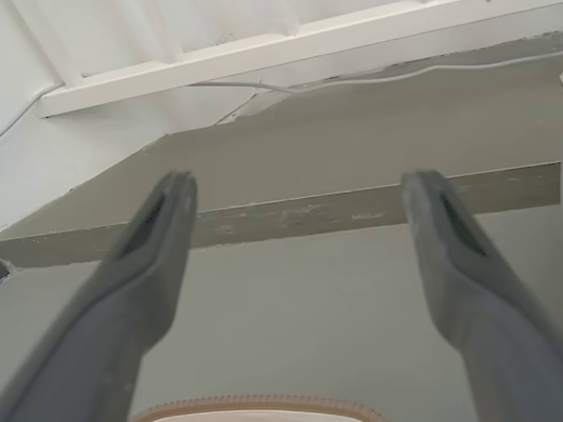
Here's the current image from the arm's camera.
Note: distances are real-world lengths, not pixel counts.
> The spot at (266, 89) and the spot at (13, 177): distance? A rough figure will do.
They're about 0.48 metres apart.
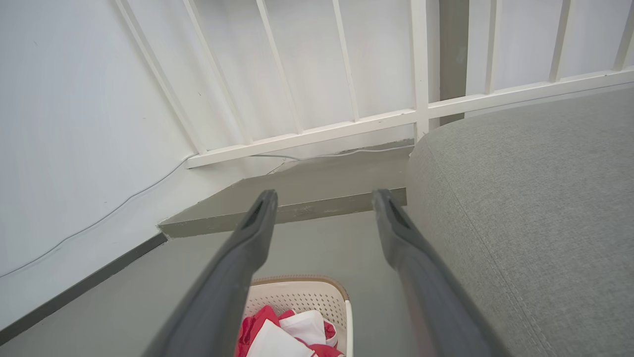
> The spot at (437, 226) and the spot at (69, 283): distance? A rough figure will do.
They're about 1.15 metres apart.
